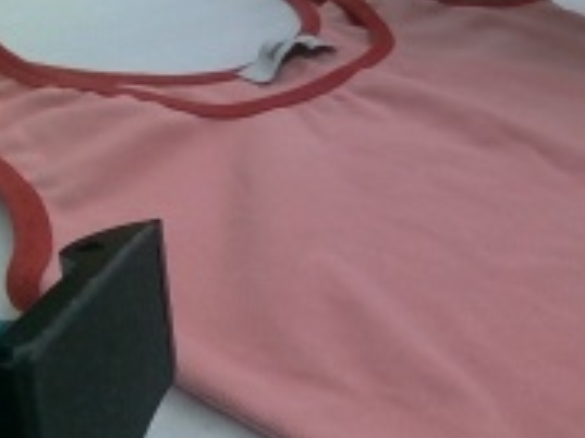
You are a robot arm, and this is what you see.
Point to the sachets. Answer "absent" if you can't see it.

absent

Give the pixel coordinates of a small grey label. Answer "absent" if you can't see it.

(276,60)

